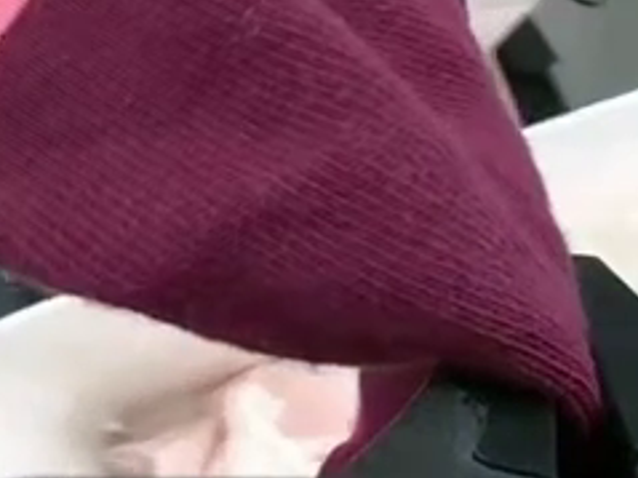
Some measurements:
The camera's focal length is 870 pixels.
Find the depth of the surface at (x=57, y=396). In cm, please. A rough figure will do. 39 centimetres.
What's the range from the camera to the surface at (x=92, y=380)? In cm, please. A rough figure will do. 40 centimetres.
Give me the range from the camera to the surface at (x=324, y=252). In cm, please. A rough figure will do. 8 centimetres.
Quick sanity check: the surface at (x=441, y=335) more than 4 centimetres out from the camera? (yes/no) Yes.
